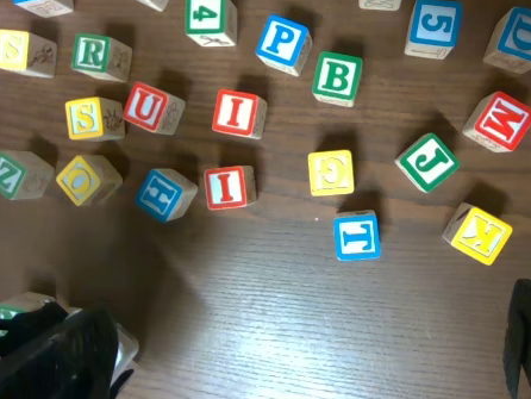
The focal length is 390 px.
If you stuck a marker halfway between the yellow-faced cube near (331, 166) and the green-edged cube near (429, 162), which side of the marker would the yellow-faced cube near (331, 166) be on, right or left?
Left
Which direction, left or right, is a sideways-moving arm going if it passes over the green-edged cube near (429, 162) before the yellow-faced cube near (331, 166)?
Left
